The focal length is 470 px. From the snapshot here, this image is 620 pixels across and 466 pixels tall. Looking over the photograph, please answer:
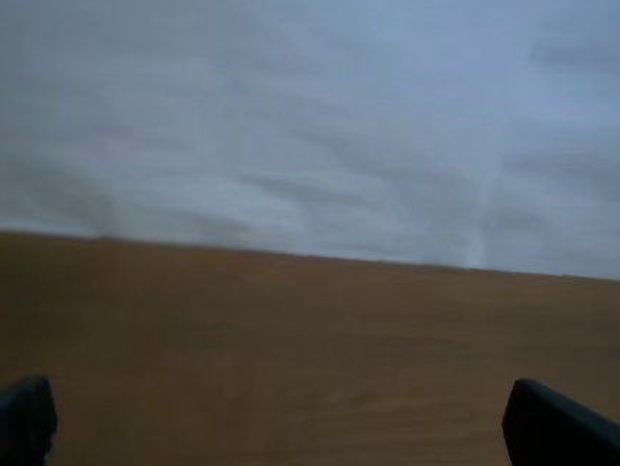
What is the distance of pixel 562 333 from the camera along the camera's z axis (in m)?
0.594

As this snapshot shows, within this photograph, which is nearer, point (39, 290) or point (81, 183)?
point (39, 290)

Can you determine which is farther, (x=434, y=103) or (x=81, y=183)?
(x=81, y=183)

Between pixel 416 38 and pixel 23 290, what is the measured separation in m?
0.566

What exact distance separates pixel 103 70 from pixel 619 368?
70.3 cm

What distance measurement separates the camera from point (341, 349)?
1.711 feet

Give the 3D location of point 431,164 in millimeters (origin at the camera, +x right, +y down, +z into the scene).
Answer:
(161, -92, 640)

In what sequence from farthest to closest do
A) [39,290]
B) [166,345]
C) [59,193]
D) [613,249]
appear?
[613,249] → [59,193] → [39,290] → [166,345]

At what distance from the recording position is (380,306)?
0.602 metres

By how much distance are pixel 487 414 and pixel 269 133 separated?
409 millimetres

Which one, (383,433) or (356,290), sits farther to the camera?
(356,290)

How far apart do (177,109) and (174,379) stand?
0.341 meters

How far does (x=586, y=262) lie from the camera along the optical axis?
712 millimetres

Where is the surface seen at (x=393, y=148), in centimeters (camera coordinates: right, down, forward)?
(10.9, -11.2, 62.9)

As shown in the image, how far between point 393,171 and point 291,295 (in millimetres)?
218

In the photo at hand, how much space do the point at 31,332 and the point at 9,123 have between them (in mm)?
295

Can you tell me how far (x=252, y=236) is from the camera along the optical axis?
688mm

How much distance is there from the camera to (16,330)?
486 mm

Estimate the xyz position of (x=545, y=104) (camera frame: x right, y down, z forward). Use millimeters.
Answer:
(292, -160, 606)

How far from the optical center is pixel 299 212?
67.0cm

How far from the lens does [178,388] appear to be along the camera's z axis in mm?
444

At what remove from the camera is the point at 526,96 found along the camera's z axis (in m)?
0.600

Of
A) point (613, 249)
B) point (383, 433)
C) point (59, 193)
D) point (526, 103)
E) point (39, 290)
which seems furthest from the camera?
point (613, 249)
